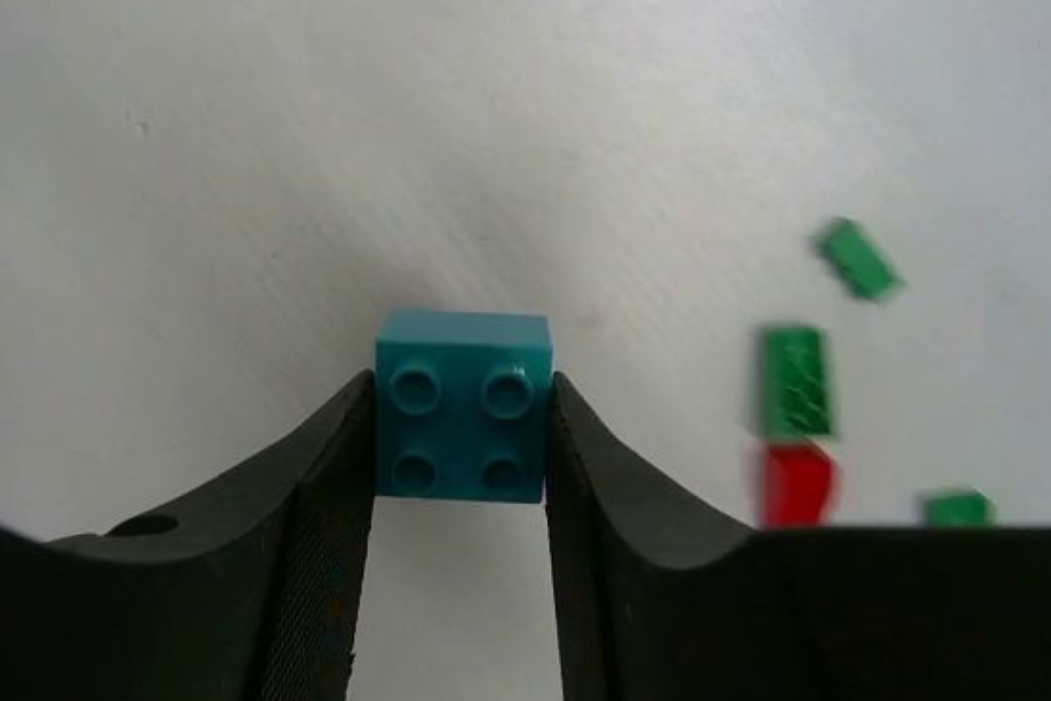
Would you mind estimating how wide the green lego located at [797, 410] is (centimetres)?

1.7 centimetres.

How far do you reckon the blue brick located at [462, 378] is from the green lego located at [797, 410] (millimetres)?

127 millimetres.

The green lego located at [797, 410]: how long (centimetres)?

3.1 centimetres.

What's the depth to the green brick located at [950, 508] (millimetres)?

226 millimetres.

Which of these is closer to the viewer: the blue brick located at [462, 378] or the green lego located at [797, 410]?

The blue brick.

